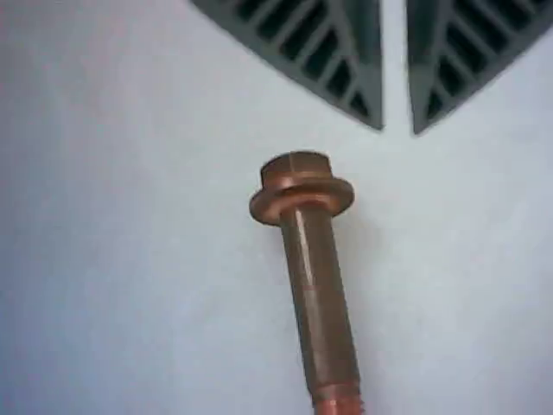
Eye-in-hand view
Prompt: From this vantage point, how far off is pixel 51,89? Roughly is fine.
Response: It's 6 inches away.

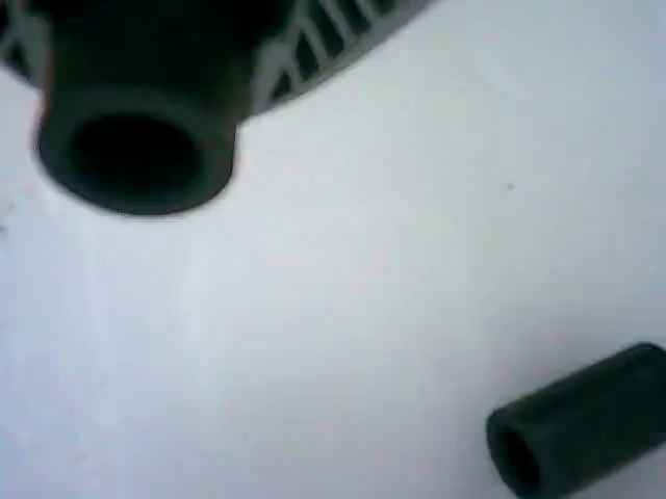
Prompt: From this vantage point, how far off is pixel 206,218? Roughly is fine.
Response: It's 9 inches away.

